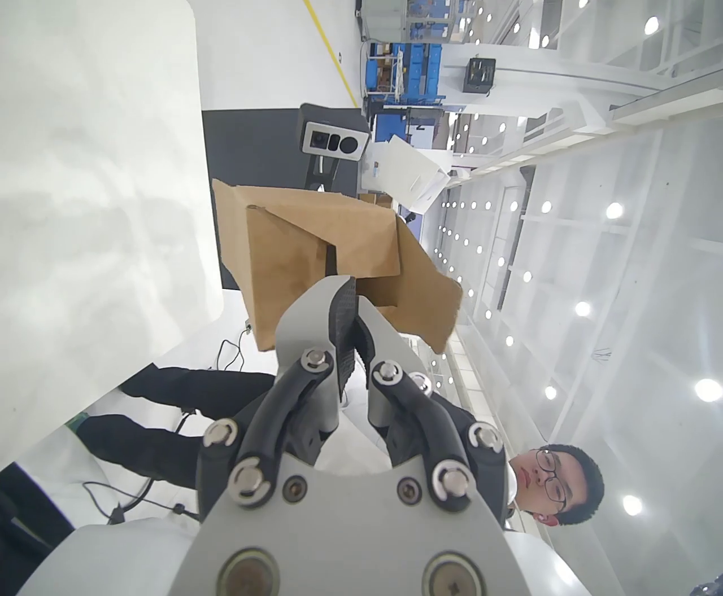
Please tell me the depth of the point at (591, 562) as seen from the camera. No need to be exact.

10 ft

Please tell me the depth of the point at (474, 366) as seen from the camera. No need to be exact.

21 ft

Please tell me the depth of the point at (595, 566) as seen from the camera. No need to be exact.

9 ft

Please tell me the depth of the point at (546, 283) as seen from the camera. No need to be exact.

15 ft

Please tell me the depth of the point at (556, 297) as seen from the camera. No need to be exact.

15 ft

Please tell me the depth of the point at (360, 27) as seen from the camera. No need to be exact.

14 ft

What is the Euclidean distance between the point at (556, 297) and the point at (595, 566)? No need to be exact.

12 ft

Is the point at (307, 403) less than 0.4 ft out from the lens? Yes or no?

yes

